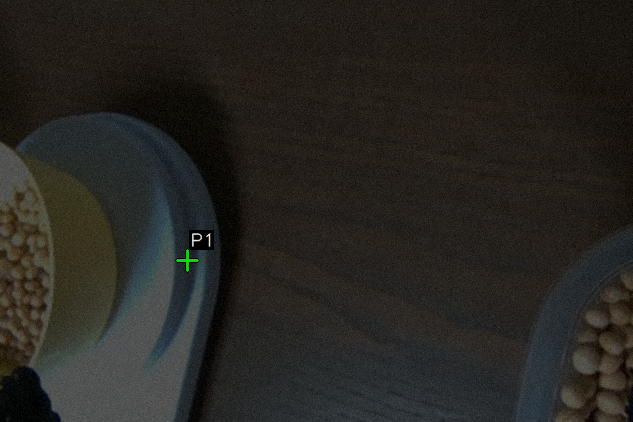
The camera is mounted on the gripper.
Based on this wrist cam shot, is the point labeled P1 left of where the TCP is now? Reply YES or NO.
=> YES
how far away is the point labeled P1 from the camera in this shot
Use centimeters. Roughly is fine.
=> 26 cm
